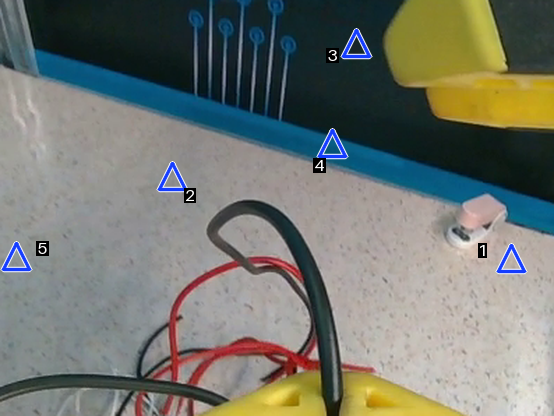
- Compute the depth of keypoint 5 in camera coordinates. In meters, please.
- Around 0.453 m.
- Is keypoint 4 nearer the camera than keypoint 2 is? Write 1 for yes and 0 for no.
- 0
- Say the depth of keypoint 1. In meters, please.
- Around 0.492 m.
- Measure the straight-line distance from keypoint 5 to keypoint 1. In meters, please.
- Around 0.430 m.
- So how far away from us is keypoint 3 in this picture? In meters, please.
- Around 0.554 m.
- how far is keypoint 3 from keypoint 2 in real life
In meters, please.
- Around 0.230 m.
